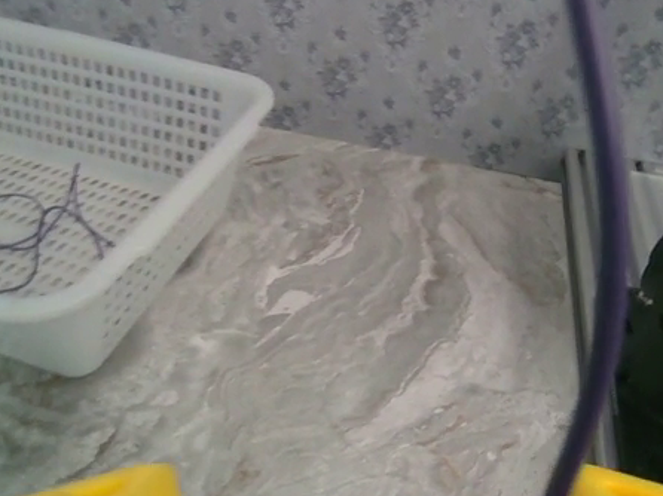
Of pixel [381, 109] and pixel [448, 470], which one is farther from the camera? Answer: Pixel [381, 109].
How far is pixel [133, 153] from where the picture was taken? Answer: 19.6 inches.
How far are pixel [162, 214] and pixel [381, 109] from each other? Answer: 14.8 inches.
Length of the straight line joining pixel [515, 493] and pixel [400, 72]? Answer: 17.0 inches.
How far into the scene is pixel [152, 367], counting from the camera? Answer: 14.5 inches.
What distance separates pixel [400, 72] from the camera? Answer: 23.9 inches.
From this vantage point, how far off is pixel [515, 493]? Answer: 12.4 inches.
How far is pixel [133, 153] located from pixel [448, 470]? Answer: 14.0 inches.
